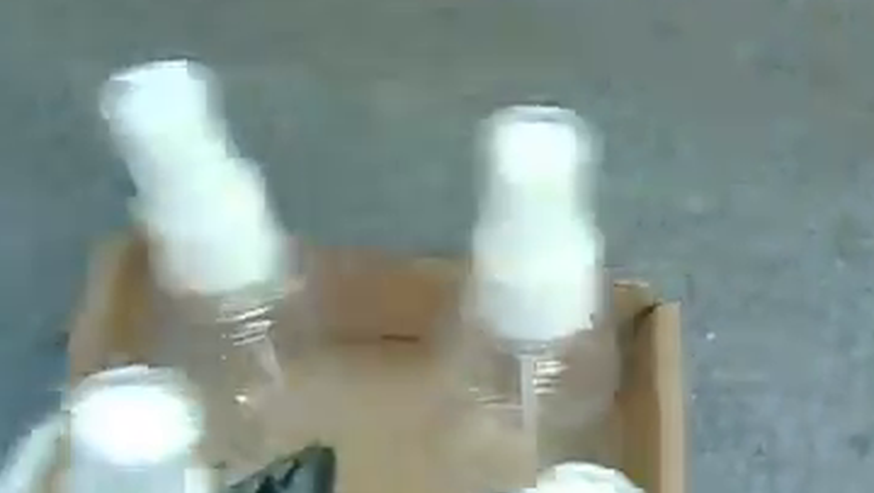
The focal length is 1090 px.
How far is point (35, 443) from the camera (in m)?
0.289
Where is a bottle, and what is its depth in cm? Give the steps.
Position in the image: (137, 479)
Opposite edges: (62, 486), (200, 457)
Apparent size = √((200 − 62)² + (486 − 457)²) = 141 px
Real size ≈ 2.2 cm
Distance = focal length × real size ÷ apparent size = 1090 × 2.2 ÷ 141 = 17.0 cm
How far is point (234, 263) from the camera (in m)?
0.205
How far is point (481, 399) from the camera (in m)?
0.314
